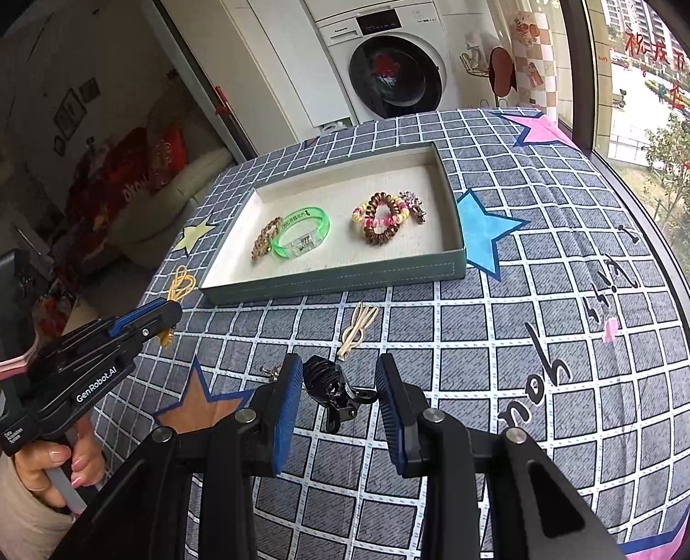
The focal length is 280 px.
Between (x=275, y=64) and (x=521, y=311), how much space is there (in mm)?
1567

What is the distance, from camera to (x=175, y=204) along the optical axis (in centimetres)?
109.6

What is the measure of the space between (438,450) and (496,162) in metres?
0.378

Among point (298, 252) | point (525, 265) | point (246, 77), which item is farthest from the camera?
point (246, 77)

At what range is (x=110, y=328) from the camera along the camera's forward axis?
0.159 m

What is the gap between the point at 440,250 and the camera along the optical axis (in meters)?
0.257

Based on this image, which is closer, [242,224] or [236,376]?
[236,376]

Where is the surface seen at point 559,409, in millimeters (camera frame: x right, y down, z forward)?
(149, 87, 137)

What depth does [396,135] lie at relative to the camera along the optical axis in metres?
0.458

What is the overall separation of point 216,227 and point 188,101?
1.566 metres

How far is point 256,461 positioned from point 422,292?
0.205m

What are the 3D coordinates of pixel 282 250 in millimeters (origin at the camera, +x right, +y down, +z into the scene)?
(-72, -35, 322)

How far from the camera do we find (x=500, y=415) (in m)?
0.154

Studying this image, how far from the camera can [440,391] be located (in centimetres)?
18.2

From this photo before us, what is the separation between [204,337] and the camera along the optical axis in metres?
0.297

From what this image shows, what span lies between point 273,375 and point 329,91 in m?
1.541

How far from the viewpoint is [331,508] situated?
150mm

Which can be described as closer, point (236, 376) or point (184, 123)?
point (236, 376)

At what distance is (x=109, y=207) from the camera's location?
1677mm

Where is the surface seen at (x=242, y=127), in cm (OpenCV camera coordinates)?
(-48.2, -73.7, 114.4)

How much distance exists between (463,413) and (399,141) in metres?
0.428

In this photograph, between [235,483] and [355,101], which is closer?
[235,483]

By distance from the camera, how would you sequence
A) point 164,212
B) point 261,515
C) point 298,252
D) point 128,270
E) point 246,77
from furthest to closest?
point 128,270 → point 164,212 → point 246,77 → point 298,252 → point 261,515
